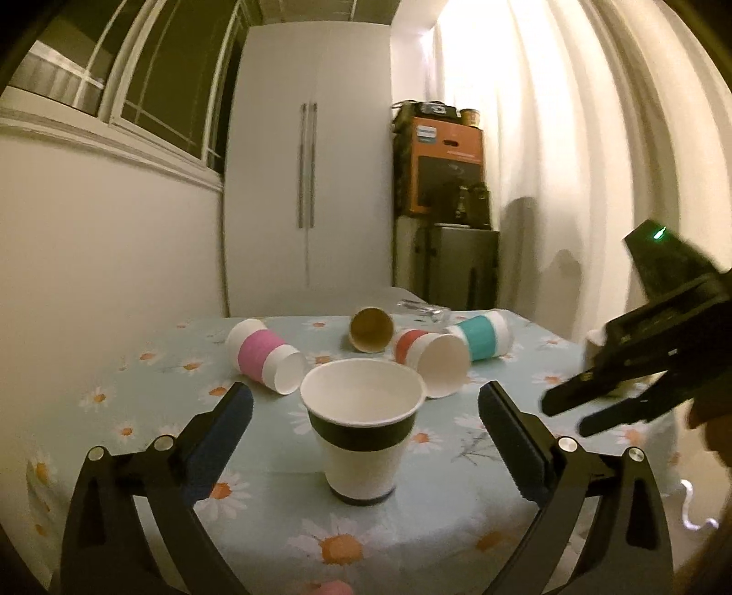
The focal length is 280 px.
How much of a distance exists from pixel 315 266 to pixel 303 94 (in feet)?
3.61

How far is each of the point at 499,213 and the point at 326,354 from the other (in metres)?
1.12

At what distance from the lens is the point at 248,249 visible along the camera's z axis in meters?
1.53

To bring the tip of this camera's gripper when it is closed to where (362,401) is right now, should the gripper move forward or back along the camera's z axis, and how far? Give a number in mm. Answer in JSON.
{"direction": "forward", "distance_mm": 28}

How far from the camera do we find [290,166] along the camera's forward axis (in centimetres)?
145.1

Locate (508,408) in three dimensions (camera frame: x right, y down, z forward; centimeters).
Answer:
(5.0, 3.7, 8.7)

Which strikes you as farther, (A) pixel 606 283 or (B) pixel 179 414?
(A) pixel 606 283

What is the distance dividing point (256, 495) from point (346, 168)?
64.28 inches

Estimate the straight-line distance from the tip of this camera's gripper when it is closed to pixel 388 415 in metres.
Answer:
0.03

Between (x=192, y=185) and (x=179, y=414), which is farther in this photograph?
(x=192, y=185)

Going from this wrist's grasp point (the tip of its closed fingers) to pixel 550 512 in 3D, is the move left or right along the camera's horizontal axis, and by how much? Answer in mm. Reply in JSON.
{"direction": "right", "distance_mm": 41}

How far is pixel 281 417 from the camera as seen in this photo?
26.3 cm

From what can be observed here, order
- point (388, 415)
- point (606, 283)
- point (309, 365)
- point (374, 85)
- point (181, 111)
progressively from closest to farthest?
point (388, 415) → point (309, 365) → point (606, 283) → point (181, 111) → point (374, 85)

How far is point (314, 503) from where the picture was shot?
0.16 meters

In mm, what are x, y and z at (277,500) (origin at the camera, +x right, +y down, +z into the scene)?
(-66, 141, 162)

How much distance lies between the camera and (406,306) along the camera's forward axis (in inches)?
18.25

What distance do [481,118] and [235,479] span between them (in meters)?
1.74

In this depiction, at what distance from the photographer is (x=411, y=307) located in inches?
17.87

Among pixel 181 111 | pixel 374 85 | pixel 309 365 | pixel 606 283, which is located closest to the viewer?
pixel 309 365

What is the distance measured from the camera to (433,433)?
24.3cm

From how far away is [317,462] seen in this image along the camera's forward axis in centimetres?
20.6

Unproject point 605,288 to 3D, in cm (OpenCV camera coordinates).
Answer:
(77.7, -5.6, 67.7)

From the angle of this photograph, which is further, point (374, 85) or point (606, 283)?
point (374, 85)

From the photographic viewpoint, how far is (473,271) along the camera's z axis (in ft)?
3.98

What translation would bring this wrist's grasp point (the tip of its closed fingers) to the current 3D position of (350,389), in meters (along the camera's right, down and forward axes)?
(-0.010, 0.017, 0.039)

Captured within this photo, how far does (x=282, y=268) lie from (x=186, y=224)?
0.65m

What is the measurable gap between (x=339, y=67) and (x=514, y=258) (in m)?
1.55
